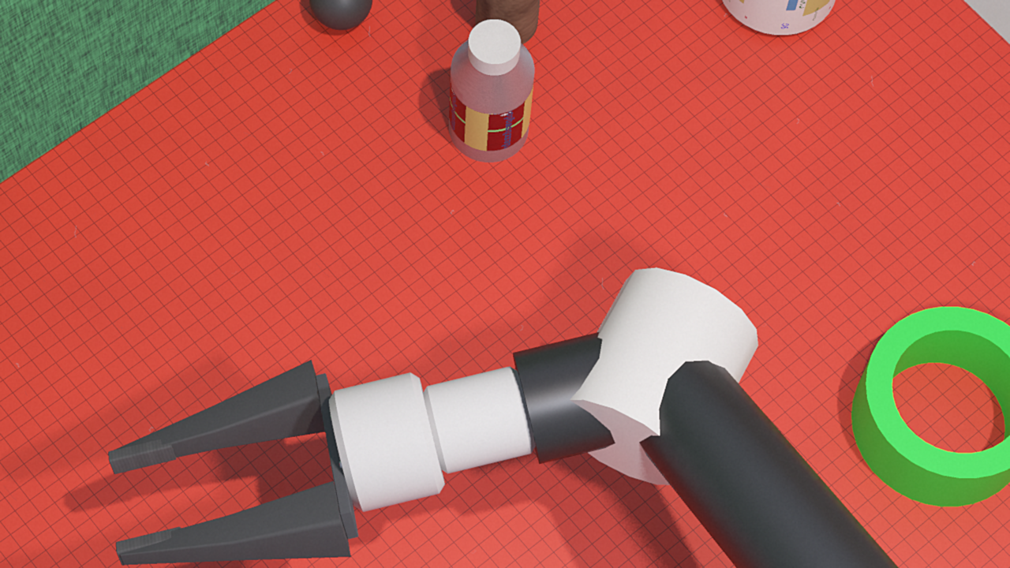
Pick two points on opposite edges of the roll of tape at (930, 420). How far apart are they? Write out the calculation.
Physical size: about 11.2 cm
Edges: (930, 308), (930, 504)
Size in pixels = 504 - 308 = 196 px
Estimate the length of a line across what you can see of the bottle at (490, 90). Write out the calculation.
Physical size: about 4.8 cm
Edges: (449, 89), (531, 92)
Size in pixels = sqrt((531 - 449)^2 + (92 - 89)^2) = 82 px
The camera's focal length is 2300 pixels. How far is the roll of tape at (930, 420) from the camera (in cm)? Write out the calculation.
Depth = focal length * physical size / size in pixels = 2300 * 11.2 / 196 = 131.4 cm
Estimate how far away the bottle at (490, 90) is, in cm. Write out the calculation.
Depth = focal length * physical size / size in pixels = 2300 * 4.8 / 82 = 134.6 cm
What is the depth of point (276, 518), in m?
1.152
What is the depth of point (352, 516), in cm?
115.2
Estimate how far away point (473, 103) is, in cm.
135.3
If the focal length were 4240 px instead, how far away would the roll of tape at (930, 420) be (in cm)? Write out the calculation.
Depth = focal length * physical size / size in pixels = 4240 * 11.2 / 196 = 242.3 cm
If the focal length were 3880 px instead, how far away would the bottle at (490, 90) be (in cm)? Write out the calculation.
Depth = focal length * physical size / size in pixels = 3880 * 4.8 / 82 = 227.1 cm
